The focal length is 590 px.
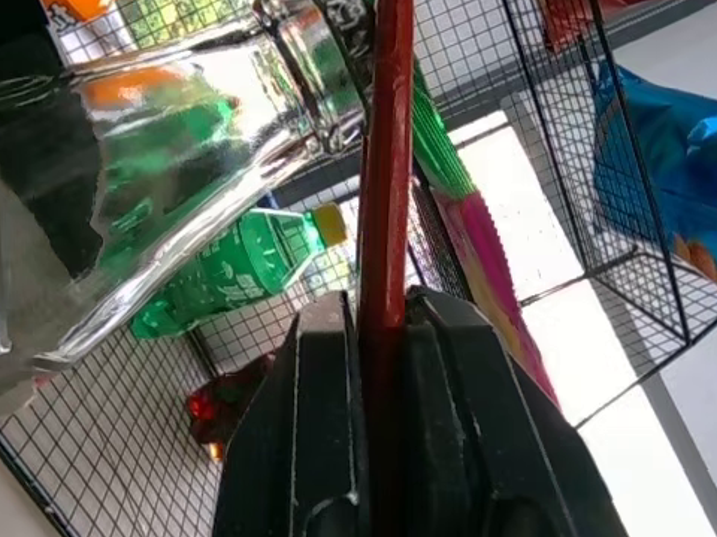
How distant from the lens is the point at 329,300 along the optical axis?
90 millimetres

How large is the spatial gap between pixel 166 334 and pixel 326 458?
0.365 metres

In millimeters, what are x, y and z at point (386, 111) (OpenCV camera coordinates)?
(4, -24, 89)

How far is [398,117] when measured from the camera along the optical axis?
89mm

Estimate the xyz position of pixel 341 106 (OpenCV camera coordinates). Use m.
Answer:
(-0.003, -0.032, 0.117)

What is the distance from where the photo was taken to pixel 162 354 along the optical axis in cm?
40.7

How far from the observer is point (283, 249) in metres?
0.381

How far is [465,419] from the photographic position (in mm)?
67

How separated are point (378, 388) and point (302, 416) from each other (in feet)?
0.050

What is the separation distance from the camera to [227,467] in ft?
0.208

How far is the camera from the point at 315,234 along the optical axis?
0.392m

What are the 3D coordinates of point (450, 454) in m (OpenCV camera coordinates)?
(0.010, 0.020, 0.064)

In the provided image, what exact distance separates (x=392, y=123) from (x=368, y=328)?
0.102ft

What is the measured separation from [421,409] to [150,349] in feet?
1.166

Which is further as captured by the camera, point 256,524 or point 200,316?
point 200,316

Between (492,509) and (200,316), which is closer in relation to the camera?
(492,509)

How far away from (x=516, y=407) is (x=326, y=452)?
0.022 meters

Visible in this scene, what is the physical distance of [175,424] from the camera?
38.4 cm

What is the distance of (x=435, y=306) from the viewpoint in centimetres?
8.6
